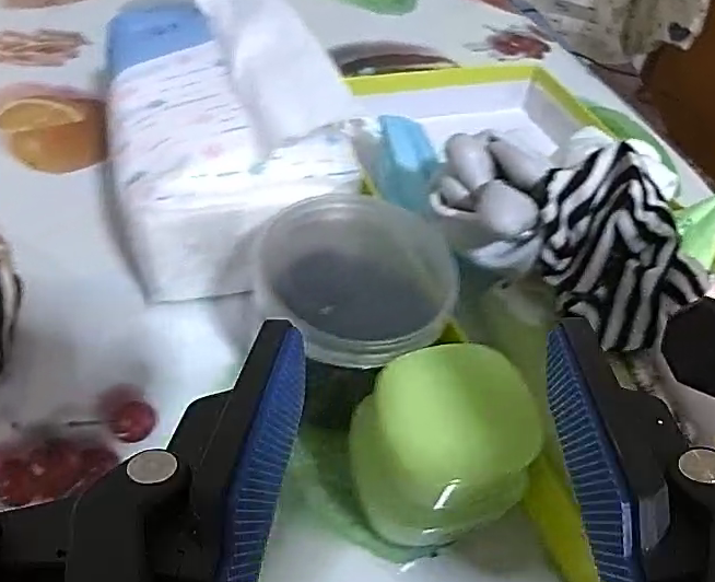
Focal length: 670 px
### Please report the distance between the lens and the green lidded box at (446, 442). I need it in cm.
18.9 cm

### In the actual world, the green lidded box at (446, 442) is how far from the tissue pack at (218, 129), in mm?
140 mm

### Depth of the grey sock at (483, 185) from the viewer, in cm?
24.3 cm

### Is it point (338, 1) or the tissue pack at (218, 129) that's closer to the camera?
the tissue pack at (218, 129)

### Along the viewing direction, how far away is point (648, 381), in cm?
22.8 cm

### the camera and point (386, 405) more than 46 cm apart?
nope

